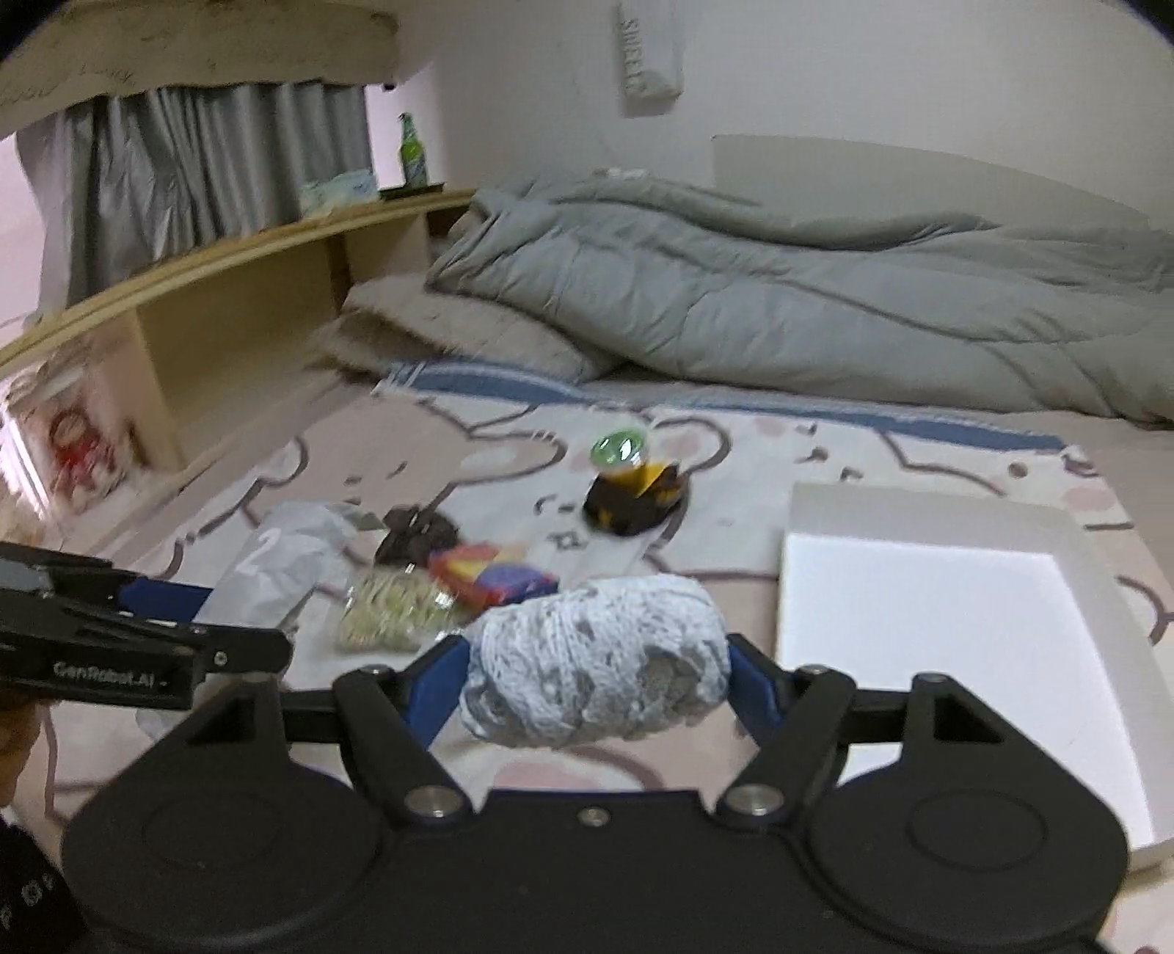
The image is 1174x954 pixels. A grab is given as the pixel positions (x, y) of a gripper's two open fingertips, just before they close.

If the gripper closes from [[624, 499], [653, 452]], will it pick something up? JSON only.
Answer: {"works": true}

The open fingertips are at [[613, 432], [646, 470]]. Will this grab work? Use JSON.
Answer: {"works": false, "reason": "finger_hits_object"}

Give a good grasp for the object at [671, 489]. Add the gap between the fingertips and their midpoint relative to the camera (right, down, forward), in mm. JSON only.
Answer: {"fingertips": [[586, 476], [685, 470]], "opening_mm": 87, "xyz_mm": [32, -32, 479]}

